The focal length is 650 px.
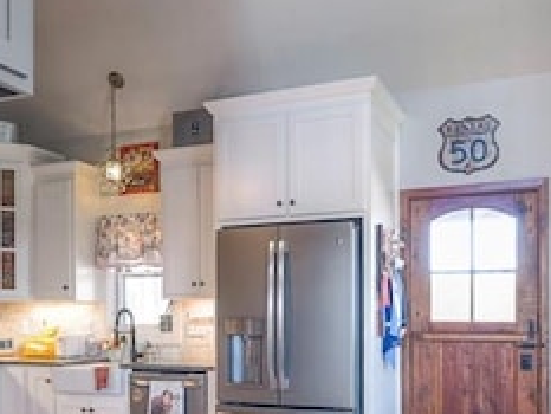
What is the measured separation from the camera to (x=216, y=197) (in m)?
4.21

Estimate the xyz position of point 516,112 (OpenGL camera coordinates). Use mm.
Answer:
(1533, 567, -4253)

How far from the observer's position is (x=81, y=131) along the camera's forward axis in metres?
5.62

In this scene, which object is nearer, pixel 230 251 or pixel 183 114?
pixel 230 251

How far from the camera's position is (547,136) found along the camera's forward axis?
164 inches

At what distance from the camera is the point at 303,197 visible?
392 cm

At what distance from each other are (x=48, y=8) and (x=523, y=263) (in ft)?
11.6

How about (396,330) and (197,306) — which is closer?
(396,330)

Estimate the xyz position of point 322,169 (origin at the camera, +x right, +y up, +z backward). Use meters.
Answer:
(0.28, 0.19, -3.89)

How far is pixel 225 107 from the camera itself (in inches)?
166

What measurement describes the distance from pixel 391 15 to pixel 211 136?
4.77ft

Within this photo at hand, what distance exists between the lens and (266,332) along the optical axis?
379 cm

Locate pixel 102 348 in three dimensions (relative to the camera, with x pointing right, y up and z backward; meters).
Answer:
(-1.38, -1.15, -5.14)

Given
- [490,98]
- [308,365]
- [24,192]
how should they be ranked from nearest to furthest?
[308,365] < [490,98] < [24,192]

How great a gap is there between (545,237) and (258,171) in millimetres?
1829

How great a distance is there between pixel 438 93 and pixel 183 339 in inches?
100

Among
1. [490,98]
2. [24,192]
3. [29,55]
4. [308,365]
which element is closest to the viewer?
[29,55]

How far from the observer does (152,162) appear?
17.3ft

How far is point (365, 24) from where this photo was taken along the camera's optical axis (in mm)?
4187

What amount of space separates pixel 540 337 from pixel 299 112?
204 centimetres

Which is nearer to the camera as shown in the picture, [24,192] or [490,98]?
[490,98]

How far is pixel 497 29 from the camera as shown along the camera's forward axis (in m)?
4.02

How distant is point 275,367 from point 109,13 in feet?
8.39
